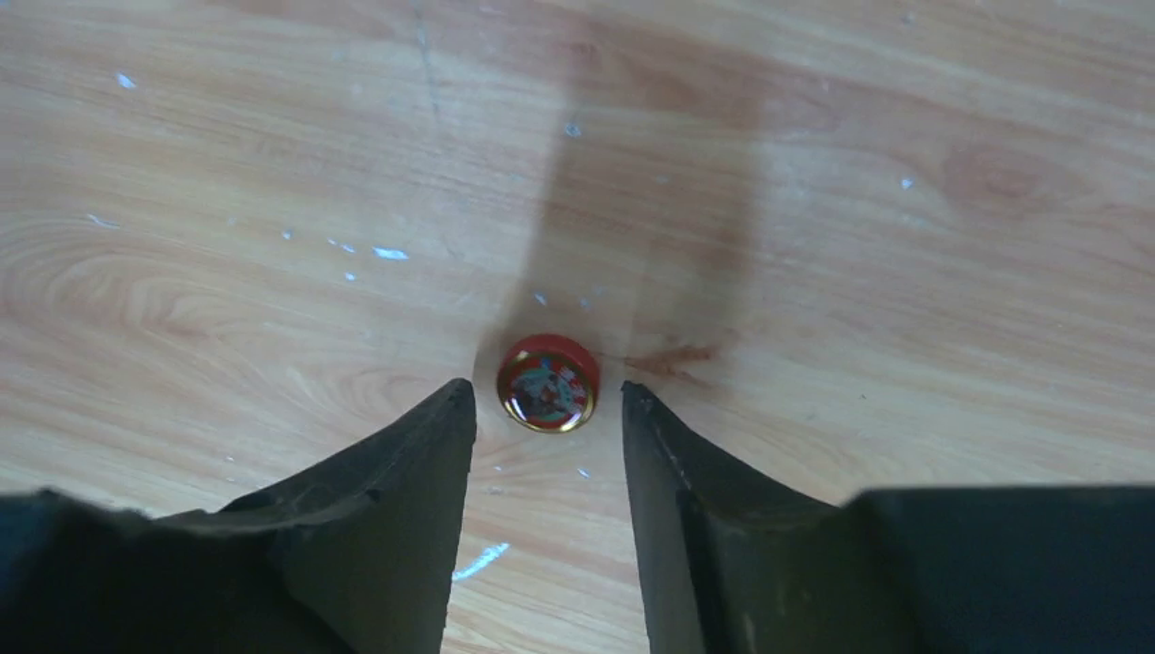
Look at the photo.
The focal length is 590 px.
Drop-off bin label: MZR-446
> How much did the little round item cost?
The photo doesn't show a price, so I can't tell what it cost.
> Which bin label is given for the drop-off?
The drop-off bin label is MZR-446.
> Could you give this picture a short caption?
Gripper poised around a small round object
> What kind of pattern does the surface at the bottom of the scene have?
It has a light brown wood-grain pattern with scattered pale bluish-white specks and scuffs.
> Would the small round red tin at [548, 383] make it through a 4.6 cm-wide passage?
Yes
